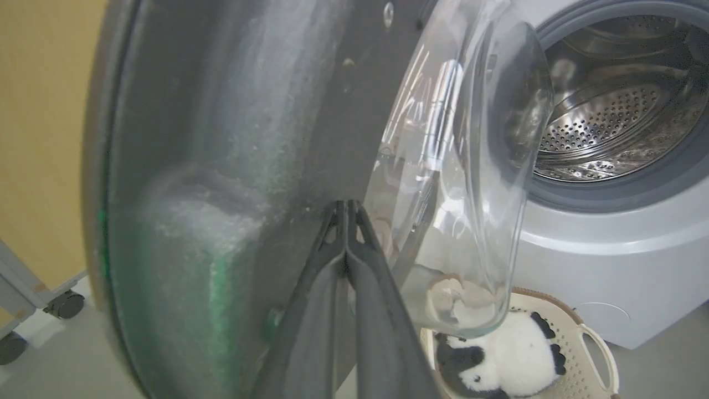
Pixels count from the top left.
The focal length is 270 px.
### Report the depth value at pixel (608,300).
20.4 inches.

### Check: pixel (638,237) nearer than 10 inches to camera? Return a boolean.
False

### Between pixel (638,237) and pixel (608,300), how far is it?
6.2 inches.

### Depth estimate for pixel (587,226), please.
18.9 inches.

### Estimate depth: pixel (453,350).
19.8 inches.

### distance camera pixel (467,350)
19.3 inches.

